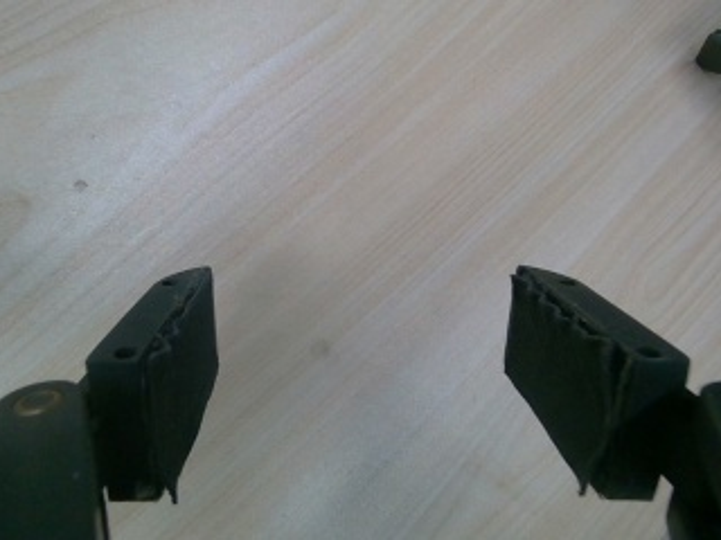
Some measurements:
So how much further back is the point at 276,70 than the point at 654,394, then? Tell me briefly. Just about 8.1cm.
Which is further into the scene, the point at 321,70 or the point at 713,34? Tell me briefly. I think the point at 713,34.
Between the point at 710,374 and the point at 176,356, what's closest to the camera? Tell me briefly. The point at 176,356 sits closer.
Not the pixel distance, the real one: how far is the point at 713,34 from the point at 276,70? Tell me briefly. About 17.7cm.
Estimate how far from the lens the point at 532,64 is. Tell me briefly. Its depth is about 18.9cm.
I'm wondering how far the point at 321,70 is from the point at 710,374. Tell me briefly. Straight line: 19.8cm.
